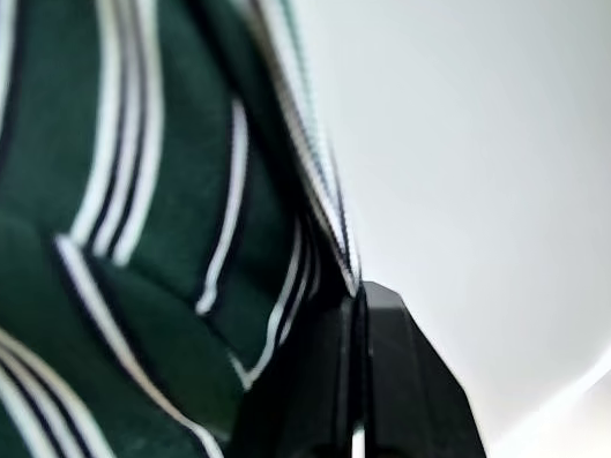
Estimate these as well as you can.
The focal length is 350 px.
**Question:** Give me the range from the camera to the point at (360, 89).
(A) 16 centimetres (B) 31 centimetres
**Answer:** (A) 16 centimetres

**Question:** Give me the range from the camera to the point at (455, 52).
(A) 17 centimetres (B) 9 centimetres (C) 5 centimetres
**Answer:** (A) 17 centimetres

**Question:** Give me the range from the camera to the point at (400, 92).
(A) 33 centimetres (B) 67 centimetres (C) 16 centimetres (D) 137 centimetres
**Answer:** (C) 16 centimetres

